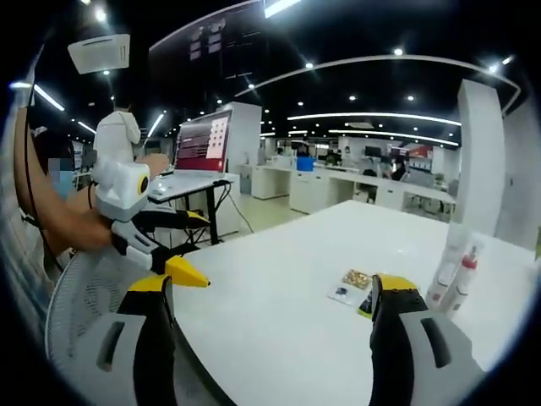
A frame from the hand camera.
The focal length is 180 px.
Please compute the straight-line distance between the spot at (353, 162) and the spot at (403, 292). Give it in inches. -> I get 226.0 inches.
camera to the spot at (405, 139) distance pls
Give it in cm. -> Depth: 444.1 centimeters.
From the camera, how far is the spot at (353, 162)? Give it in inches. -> 200.9 inches.
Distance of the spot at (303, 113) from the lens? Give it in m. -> 5.155 meters, roughly.
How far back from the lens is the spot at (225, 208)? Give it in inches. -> About 83.4 inches from the camera.
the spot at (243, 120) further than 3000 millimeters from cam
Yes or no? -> yes
